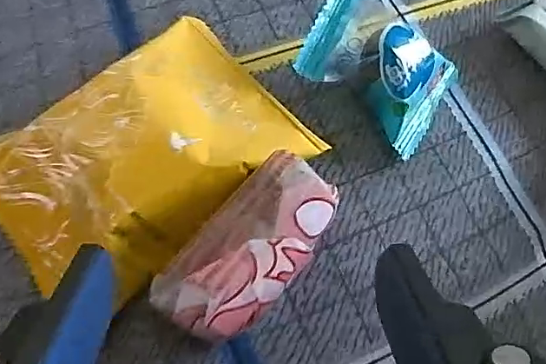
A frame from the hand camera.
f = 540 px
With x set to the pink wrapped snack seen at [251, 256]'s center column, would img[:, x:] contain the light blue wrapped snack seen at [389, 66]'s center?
yes
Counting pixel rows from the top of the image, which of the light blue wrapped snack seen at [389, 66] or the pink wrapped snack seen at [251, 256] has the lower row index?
the light blue wrapped snack
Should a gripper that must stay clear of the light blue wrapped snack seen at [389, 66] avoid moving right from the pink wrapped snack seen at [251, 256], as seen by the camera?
yes
